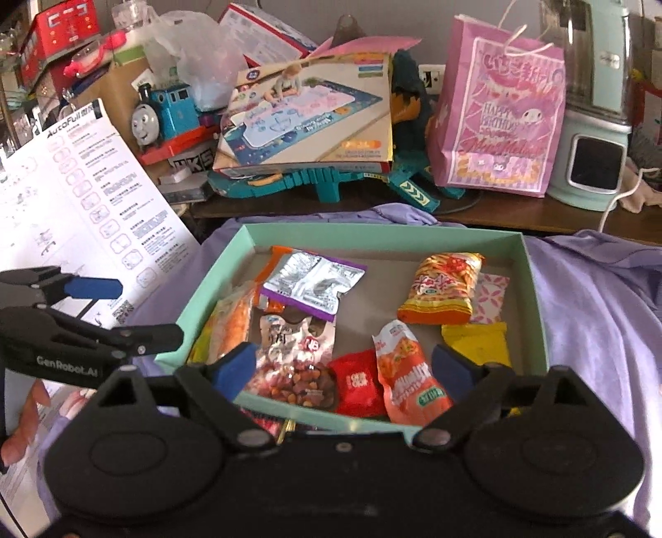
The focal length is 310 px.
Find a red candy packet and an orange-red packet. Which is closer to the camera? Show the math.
Red candy packet: pixel (359, 389), depth ≈ 27.0 cm
Orange-red packet: pixel (442, 290), depth ≈ 31.4 cm
Compare the depths: 27.0 < 31.4
Closer to the camera: red candy packet
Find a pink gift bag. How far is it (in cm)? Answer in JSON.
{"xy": [495, 131], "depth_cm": 37.8}
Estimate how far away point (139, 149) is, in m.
0.570
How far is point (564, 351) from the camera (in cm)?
26.6
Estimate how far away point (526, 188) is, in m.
0.450
